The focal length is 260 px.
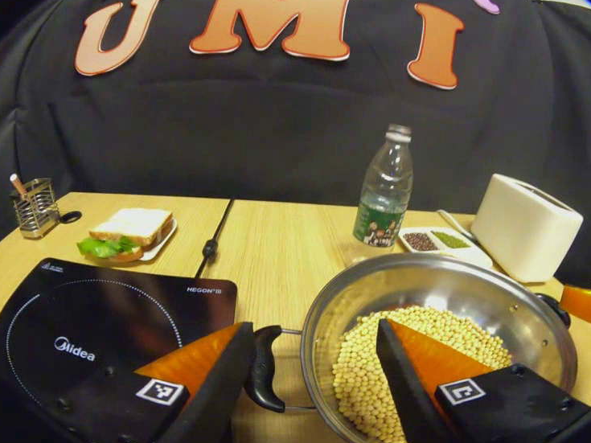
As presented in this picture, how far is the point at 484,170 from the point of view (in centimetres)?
56.0

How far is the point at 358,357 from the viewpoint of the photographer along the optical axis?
7.17 inches

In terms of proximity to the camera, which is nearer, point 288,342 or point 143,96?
point 288,342

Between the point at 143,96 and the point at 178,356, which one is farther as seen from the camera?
the point at 143,96

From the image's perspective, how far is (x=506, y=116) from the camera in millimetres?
483

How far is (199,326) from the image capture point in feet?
0.571

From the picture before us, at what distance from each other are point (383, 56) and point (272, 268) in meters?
0.544

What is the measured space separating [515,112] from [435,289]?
0.692m

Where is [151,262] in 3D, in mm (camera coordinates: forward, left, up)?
(328, 209, -68)

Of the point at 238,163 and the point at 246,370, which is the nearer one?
the point at 246,370

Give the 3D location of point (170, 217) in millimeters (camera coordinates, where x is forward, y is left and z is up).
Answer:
(410, 218, 7)

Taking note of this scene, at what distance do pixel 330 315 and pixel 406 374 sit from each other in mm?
110

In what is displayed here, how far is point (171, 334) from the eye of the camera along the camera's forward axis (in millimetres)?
161

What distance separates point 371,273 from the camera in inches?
9.02

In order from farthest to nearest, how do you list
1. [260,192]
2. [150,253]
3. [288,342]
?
[260,192] → [150,253] → [288,342]

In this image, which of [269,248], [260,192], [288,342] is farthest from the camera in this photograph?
[260,192]

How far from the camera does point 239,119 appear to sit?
0.497 meters

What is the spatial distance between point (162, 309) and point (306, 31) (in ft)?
1.929

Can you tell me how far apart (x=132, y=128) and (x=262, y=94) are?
32.6 cm

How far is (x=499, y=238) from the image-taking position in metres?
0.283

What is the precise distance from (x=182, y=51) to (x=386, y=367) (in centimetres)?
65.6

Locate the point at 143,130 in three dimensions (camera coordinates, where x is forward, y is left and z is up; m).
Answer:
(0.491, 0.360, 0.237)

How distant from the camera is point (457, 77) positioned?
17.68 inches
